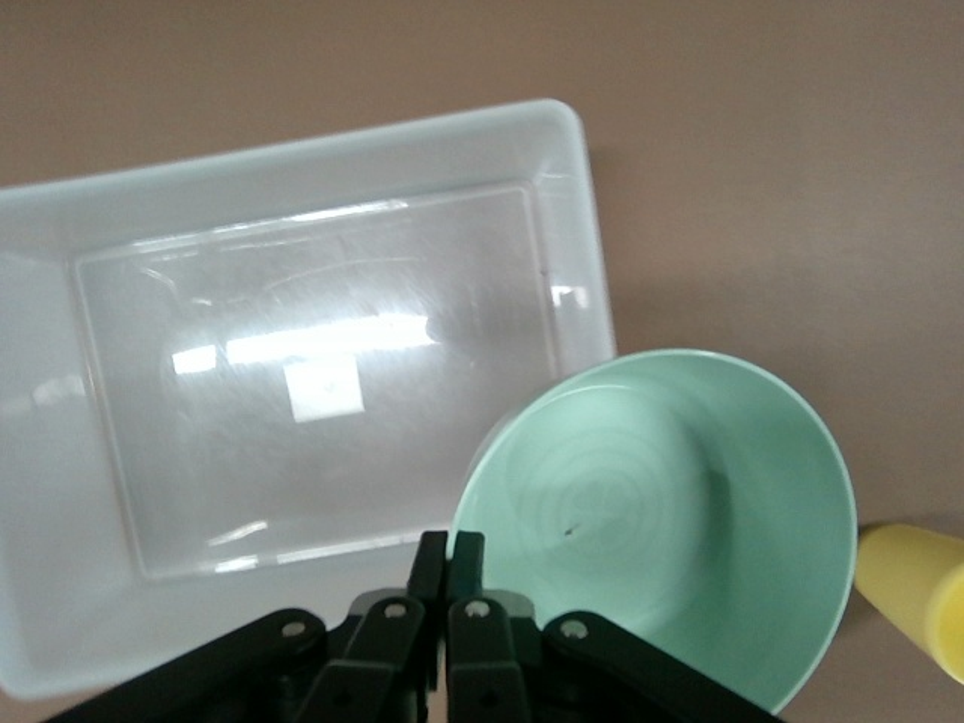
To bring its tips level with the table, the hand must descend 21 cm.
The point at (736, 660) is 20 cm above the table.
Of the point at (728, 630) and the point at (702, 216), the point at (702, 216) is lower.
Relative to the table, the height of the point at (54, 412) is 4 cm.
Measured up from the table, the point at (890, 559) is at 4 cm.
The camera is 37 cm above the table.
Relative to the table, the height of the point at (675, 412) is 17 cm.
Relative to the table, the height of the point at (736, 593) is 19 cm.
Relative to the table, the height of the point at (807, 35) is 0 cm.
